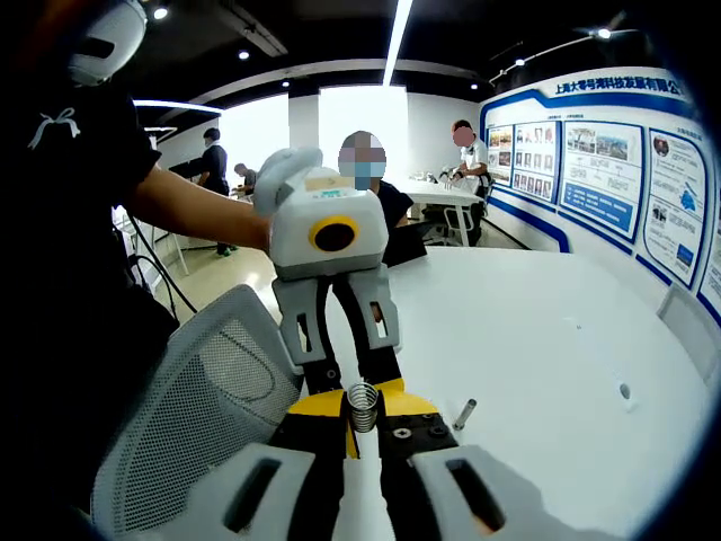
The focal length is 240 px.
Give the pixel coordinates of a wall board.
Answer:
(615, 87)

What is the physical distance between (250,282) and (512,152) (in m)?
4.04

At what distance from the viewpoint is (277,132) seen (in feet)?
12.57

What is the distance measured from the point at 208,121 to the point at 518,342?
611.4cm

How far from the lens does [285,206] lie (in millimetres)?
120

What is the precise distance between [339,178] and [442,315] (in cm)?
40.0

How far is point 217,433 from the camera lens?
0.650ft

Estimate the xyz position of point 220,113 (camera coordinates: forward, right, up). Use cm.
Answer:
(349.7, -313.2, 360.5)

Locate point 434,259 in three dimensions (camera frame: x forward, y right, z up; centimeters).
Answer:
(70.5, 21.3, 6.0)

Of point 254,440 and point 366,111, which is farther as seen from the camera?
point 366,111

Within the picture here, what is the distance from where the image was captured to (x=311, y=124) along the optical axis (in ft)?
12.40

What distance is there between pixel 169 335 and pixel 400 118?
470.3cm

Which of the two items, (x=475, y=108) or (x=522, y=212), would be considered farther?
(x=475, y=108)

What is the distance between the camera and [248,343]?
0.955 feet

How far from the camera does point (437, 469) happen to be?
45 mm

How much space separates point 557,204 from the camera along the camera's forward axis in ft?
6.69

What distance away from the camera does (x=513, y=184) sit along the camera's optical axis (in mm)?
2950
